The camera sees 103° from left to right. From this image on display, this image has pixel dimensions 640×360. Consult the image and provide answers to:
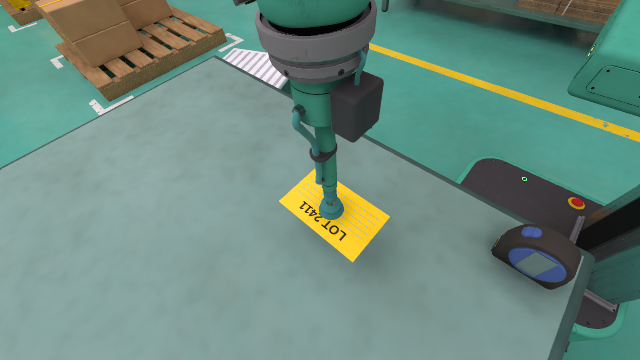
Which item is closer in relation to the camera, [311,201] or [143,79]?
[311,201]

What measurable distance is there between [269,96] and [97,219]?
0.397 metres

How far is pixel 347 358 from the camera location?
289mm

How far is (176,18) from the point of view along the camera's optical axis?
2518 mm

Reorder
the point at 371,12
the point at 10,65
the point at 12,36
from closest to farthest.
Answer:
the point at 371,12 < the point at 10,65 < the point at 12,36

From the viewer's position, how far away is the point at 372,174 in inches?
17.22

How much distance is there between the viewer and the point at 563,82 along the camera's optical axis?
166.8 cm

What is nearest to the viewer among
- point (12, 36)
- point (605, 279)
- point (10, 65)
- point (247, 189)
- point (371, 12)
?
point (371, 12)

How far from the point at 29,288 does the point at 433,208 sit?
1.965 ft

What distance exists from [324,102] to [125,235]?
41.2 cm

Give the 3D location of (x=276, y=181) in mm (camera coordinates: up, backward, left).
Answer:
(-3, -444, 75)

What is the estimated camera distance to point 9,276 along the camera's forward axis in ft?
1.243

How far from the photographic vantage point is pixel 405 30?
223.5cm

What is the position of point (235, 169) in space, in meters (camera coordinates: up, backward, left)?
(0.019, -0.468, 0.154)

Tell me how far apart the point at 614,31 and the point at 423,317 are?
1.647 feet

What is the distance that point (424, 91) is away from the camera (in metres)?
1.723

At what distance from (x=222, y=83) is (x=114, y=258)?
1.453 feet

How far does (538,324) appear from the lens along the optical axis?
0.294 meters

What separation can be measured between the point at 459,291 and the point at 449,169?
1.145 meters

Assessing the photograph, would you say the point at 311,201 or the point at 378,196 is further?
the point at 378,196

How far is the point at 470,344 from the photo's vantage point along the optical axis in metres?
0.288

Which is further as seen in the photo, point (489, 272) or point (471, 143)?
point (471, 143)

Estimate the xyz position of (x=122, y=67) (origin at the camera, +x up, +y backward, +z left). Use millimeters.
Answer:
(874, -1990, 1534)
